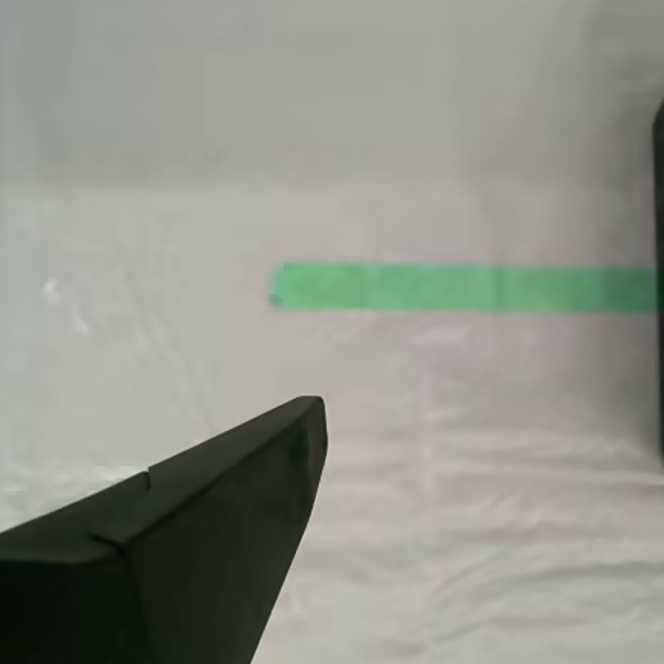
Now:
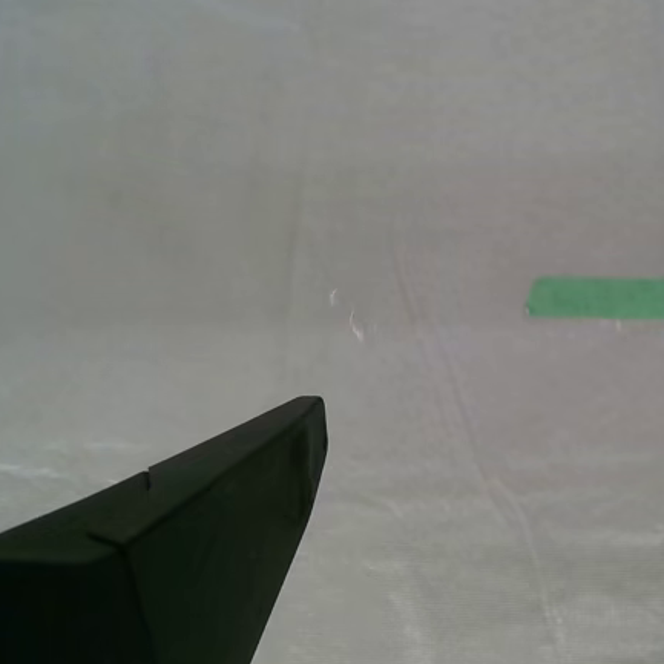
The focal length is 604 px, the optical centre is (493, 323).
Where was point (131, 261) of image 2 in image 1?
out of view
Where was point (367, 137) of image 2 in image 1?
[74, 85]
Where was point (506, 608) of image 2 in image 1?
hidden
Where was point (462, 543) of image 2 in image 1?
hidden
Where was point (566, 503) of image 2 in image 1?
hidden
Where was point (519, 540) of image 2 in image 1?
hidden
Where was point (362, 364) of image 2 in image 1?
[89, 361]
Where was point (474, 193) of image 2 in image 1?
[208, 162]
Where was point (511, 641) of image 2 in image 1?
hidden
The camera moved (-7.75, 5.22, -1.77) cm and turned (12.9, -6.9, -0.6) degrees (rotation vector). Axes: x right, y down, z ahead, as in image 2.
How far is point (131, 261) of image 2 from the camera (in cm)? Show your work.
In image 1: out of view, so can't triangulate
Depth ≈ 29.3 cm
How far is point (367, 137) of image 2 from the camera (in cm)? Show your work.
In image 1: (74, 85)
Lens distortion: small
Corrected for the turn = (74, 85) rotated by (-12.9, 6.9, 0.6) degrees = (195, 239)
Parallax in x = 195 - 367 = -172 px
Pixels from centre = 195 - 493 = -298 px
Depth = (focal length · move right - pixels from centre · move ahead) / parallax = (604 · (-7.75) - (-298) · (-1.77)) / (-172) = (-4681 - 527.46) / (-172) = -5208.46 / (-172) = 30.3 cm
